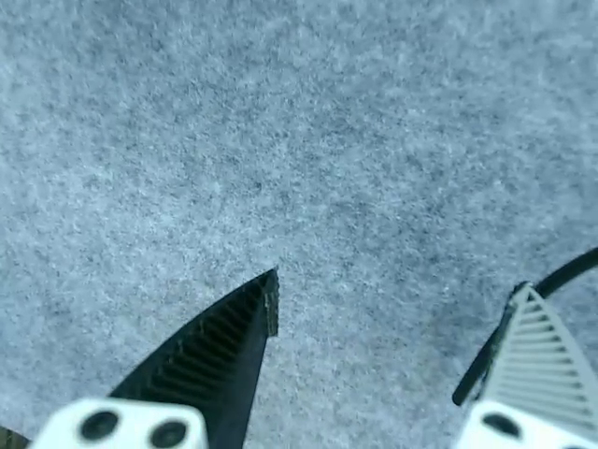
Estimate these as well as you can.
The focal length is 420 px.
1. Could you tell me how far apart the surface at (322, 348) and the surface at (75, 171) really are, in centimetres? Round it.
It comes to 11cm.
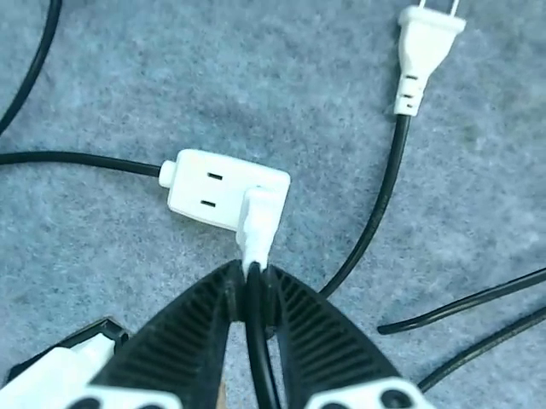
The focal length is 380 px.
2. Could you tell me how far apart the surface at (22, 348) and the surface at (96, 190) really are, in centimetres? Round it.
It comes to 10cm.
